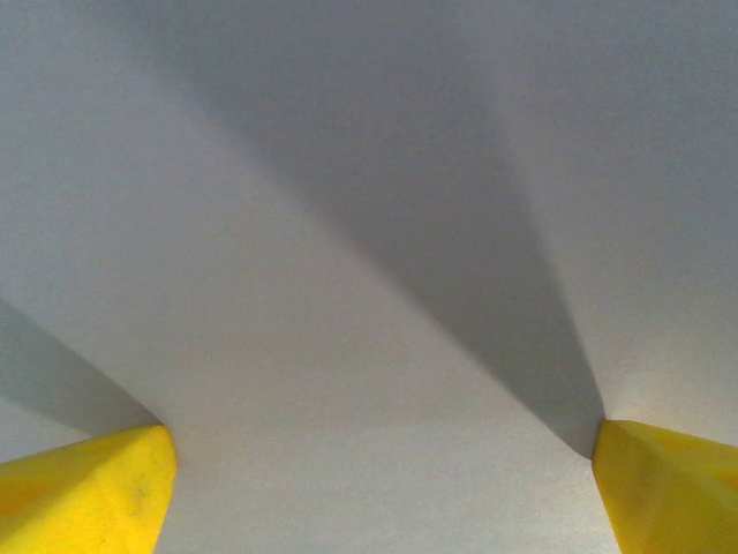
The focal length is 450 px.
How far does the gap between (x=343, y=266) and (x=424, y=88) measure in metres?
0.031

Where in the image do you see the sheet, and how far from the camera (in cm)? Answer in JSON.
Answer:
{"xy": [346, 231], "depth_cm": 7.5}

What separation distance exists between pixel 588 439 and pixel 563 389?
0.014m

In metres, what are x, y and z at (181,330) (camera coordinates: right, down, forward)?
(-0.035, 0.010, 0.082)

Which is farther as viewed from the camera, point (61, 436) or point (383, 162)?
point (61, 436)

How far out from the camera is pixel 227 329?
0.082 metres

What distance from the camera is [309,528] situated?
0.103 metres

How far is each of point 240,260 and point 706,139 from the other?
0.251 feet

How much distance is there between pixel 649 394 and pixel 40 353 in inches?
4.60

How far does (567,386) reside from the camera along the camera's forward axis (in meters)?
0.087

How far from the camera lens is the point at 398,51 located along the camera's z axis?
0.064 metres

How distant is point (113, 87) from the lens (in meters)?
0.066

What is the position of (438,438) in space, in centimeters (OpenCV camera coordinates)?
(1.3, 3.3, 9.2)

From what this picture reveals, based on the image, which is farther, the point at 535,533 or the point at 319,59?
the point at 535,533

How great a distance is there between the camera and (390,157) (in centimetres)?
7.0

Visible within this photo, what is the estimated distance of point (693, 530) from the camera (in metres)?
0.066

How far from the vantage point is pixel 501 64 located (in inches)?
2.55
